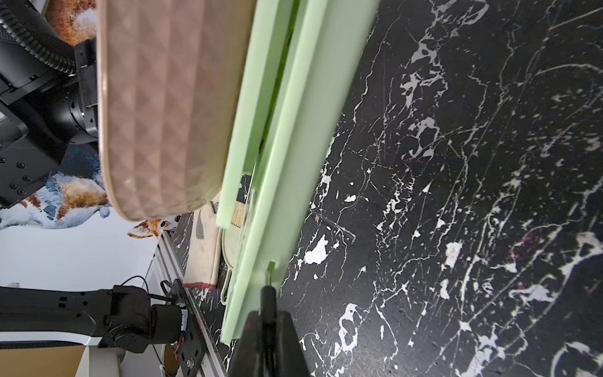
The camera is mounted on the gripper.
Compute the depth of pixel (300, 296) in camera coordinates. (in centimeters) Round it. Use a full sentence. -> The camera sees pixel (300, 296) at a depth of 34 centimeters.
